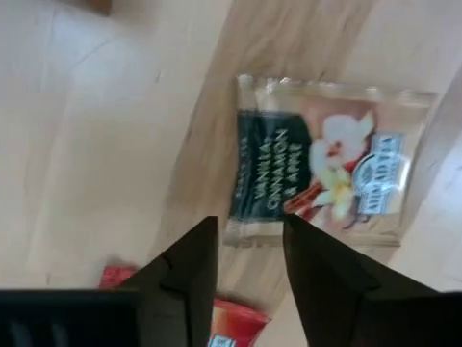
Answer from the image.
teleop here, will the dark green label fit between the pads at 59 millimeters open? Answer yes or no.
yes
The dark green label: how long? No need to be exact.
43 millimeters
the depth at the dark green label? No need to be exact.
120 millimeters
